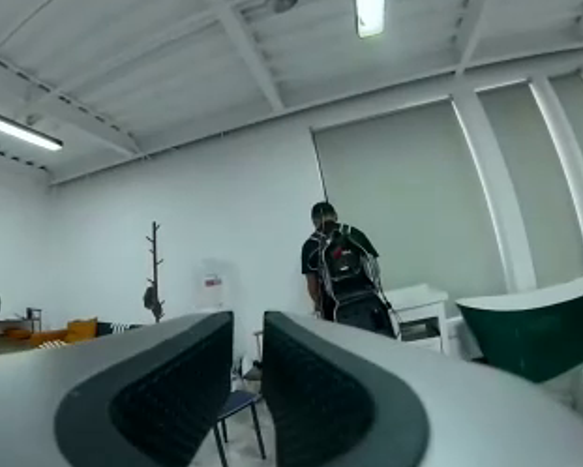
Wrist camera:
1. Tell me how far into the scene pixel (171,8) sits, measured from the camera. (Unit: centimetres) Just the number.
138.5
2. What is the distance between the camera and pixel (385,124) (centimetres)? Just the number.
280.2
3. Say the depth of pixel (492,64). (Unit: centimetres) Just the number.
251.0
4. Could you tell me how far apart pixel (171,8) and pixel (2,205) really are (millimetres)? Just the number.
3540
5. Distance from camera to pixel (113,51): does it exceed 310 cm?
No.
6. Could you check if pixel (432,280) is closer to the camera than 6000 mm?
Yes.
